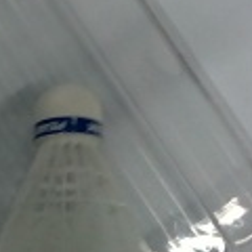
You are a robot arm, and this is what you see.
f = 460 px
Estimate the distance from the camera to the point at <99, 5>. Roughly is fine. Spell it out.
Nineteen centimetres

What's the distance to the point at <215, 171> from the camera position? Roughly is fine. Spell it out.
Twenty centimetres

Say how far the point at <183, 7> is from the white shuttlecock at <59, 215>. Roughly is fine. Spell it out.
Ten centimetres

how far is the point at <215, 78> from the point at <51, 139> in real life
Roughly is fine. Spell it out.
Seven centimetres

Give the depth of the white shuttlecock at <59, 215> relative to the camera. Roughly is fine. Spell it out.
Nineteen centimetres

distance camera the point at <183, 7>
Roughly is fine. Spell it out.
Twenty centimetres

Judge whether the point at <19, 112> lies more than 27 centimetres away from the camera.
No

